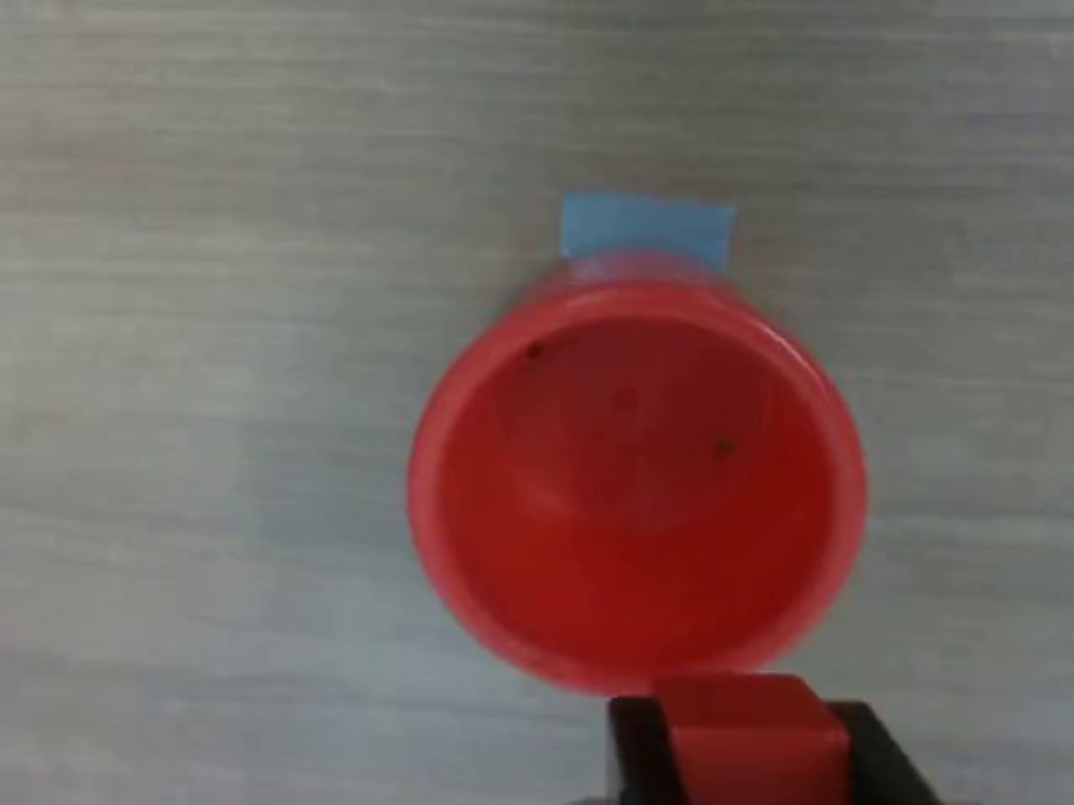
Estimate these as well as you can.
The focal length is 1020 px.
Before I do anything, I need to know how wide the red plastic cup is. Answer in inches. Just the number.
3.7
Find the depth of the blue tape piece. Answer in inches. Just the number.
10.6
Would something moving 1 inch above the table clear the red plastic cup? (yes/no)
no
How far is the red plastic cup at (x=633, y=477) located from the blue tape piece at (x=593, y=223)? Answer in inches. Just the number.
2.8
